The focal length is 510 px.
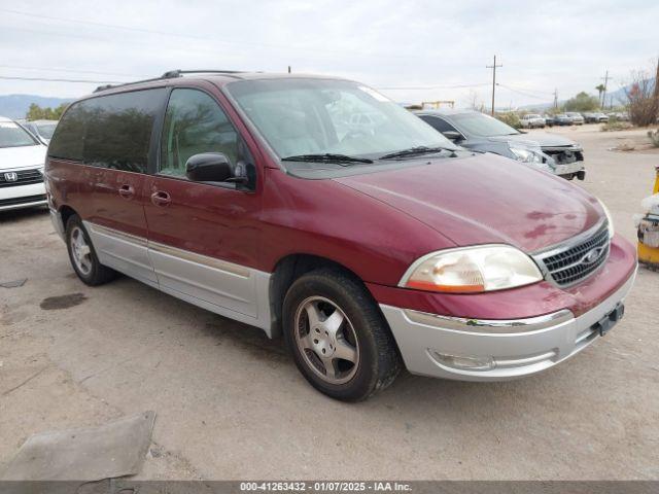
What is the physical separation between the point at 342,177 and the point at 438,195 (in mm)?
517

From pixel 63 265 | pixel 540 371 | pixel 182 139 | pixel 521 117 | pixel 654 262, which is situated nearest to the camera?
pixel 540 371

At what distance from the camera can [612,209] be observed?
7391mm

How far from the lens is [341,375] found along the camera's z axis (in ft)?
9.18

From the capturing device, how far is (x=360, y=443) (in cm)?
249

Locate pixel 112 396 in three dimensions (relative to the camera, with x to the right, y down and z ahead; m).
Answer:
(-1.28, 0.88, 3.01)

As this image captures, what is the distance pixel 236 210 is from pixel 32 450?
1624 mm

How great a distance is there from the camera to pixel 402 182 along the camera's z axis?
2.73m

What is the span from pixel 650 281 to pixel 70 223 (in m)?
5.41

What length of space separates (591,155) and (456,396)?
15.1 m

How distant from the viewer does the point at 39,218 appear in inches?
347

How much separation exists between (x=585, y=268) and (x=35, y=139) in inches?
401

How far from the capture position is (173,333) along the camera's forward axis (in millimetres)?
3830

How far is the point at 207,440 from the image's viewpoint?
256cm

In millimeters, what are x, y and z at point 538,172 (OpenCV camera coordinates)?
(1367, -489, 3338)

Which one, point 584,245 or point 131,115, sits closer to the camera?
point 584,245

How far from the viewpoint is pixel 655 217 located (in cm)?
452

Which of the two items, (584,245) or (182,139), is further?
(182,139)

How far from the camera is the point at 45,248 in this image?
6723mm

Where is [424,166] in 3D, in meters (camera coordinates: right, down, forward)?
(0.57, -0.48, 3.05)

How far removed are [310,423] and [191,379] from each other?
920 mm

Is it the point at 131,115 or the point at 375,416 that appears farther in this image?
the point at 131,115

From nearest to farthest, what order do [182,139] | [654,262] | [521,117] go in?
[182,139]
[654,262]
[521,117]
